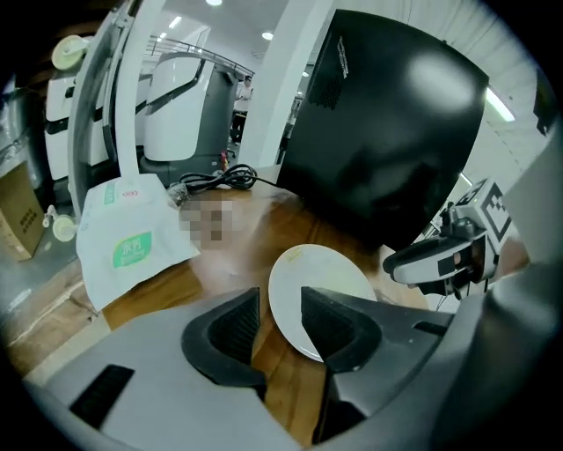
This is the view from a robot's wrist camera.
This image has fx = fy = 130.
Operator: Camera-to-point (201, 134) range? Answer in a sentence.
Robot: Its depth is about 89.3 cm.
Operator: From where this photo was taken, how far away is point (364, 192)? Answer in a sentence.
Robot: The camera is 31.5 cm from point (364, 192).
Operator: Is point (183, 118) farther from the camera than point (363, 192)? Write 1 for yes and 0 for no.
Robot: 1
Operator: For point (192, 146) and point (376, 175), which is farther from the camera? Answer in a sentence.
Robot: Point (192, 146) is the more distant one.
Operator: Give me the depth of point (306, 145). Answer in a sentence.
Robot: It's 32.4 cm away.
